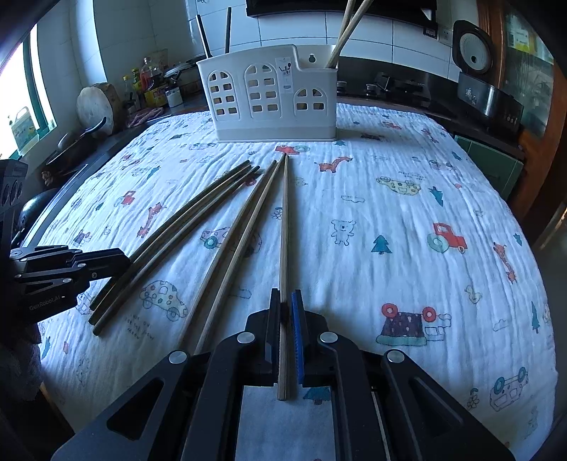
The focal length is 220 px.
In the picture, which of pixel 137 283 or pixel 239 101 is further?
pixel 239 101

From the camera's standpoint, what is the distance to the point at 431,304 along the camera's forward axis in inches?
4.75

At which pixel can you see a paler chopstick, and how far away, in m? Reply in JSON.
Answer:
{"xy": [284, 227], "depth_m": 0.173}

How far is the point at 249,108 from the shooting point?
26.3 centimetres

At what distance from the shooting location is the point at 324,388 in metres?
0.10

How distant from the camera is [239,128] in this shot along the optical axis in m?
0.29

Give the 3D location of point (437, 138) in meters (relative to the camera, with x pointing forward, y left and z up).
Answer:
(0.299, -0.291, 0.193)

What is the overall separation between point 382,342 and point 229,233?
0.14m

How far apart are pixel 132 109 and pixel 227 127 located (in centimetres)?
83.2

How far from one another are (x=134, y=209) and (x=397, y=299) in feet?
0.95

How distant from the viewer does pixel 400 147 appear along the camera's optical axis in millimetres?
268

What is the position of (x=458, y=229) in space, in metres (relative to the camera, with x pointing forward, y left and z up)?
(0.158, -0.168, 0.012)

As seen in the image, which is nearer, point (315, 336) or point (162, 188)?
point (315, 336)

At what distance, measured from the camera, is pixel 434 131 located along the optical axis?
32.0 cm

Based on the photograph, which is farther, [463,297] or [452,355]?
[463,297]

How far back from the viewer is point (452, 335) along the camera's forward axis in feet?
0.34

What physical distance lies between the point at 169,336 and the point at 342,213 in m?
0.17

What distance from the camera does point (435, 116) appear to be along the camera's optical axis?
0.47m
